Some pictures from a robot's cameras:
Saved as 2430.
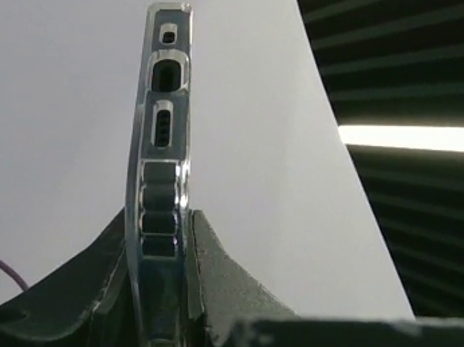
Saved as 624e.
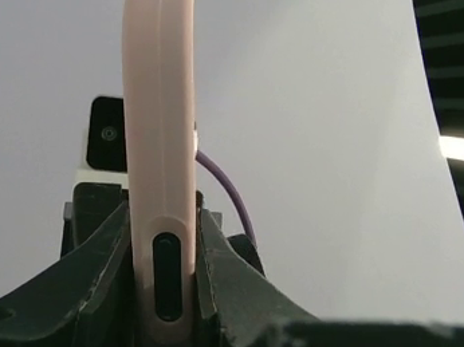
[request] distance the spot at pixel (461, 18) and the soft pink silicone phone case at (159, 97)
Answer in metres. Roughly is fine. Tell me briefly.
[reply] Around 2.6m, point to point.
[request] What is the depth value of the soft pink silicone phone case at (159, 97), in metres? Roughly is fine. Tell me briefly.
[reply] Estimated at 0.1m.
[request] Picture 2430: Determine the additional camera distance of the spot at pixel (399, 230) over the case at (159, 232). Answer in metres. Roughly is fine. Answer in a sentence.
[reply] Depth difference is 2.9m.
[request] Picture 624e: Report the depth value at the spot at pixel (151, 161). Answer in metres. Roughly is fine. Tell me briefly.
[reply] About 0.1m.
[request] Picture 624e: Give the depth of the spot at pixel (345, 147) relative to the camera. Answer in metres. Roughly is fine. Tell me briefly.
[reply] Estimated at 0.9m.
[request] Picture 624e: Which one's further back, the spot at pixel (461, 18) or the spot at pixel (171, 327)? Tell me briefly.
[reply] Farther: the spot at pixel (461, 18)
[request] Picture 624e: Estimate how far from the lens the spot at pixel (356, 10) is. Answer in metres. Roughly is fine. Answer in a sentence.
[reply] The spot at pixel (356, 10) sits about 0.8m away.
